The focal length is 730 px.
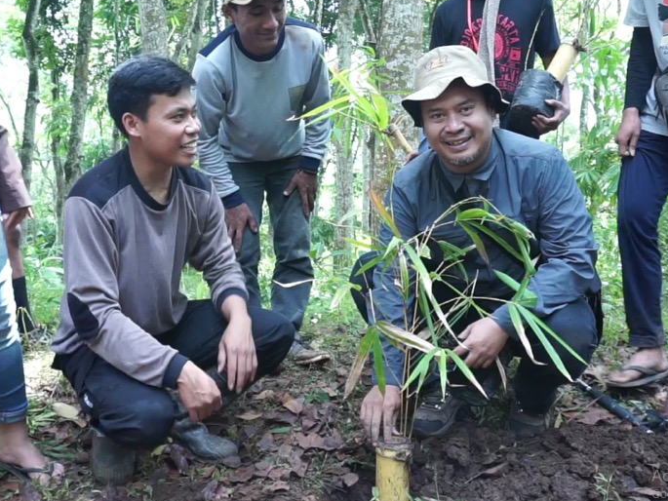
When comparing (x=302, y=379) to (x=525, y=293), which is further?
(x=302, y=379)

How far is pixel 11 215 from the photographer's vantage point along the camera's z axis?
9.60ft

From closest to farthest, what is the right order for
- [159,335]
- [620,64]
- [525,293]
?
[525,293], [159,335], [620,64]

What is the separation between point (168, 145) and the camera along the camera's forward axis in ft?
9.56

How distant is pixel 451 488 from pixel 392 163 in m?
1.59

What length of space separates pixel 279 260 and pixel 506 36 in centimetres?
178

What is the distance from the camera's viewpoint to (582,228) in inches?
116

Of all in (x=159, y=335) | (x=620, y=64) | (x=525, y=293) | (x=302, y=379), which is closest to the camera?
(x=525, y=293)

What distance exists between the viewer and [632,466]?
2869 mm

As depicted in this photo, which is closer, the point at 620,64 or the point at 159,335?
the point at 159,335

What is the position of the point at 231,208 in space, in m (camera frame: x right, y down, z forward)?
(-0.56, -0.23, 4.01)

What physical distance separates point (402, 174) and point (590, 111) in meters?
15.4

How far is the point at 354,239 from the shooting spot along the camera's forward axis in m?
2.56

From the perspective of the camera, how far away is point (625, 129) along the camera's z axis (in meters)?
3.53

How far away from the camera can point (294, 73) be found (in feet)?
13.3

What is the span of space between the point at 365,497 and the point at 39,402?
6.08 ft

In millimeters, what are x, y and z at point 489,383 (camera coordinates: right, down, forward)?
(682, 585, 3226)

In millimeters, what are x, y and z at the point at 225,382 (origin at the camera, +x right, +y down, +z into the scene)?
(-463, 565, 3140)

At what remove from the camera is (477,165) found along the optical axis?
9.81 ft

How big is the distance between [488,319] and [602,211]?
4.82 meters

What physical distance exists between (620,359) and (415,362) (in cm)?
185

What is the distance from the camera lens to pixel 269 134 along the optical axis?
13.4 ft

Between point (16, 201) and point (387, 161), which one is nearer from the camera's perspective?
point (16, 201)
